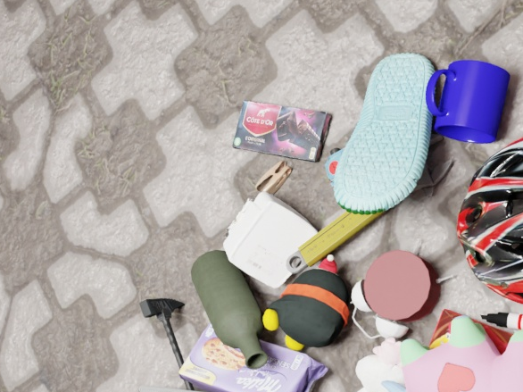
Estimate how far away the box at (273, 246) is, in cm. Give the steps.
Endpoints: (231, 223), (299, 269)
Actual span: about 11.8 cm
Span in the image = sqrt((299 - 231)^2 + (269 - 223)^2) = 82 px
Focal length: about 820 px
Depth = focal length * actual span / span in the image = 820 * 11.8 / 82 = 118.0 cm
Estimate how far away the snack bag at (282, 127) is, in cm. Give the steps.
Endpoints: (238, 121), (327, 137)
Actual span: about 13.4 cm
Span in the image = sqrt((327 - 238)^2 + (137 - 121)^2) = 90 px
Depth = focal length * actual span / span in the image = 820 * 13.4 / 90 = 122.1 cm
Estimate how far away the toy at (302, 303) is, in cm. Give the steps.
Endpoints: (267, 330), (346, 283)
Actual span: about 12.5 cm
Span in the image = sqrt((346 - 267)^2 + (330 - 283)^2) = 92 px
Depth = focal length * actual span / span in the image = 820 * 12.5 / 92 = 111.4 cm
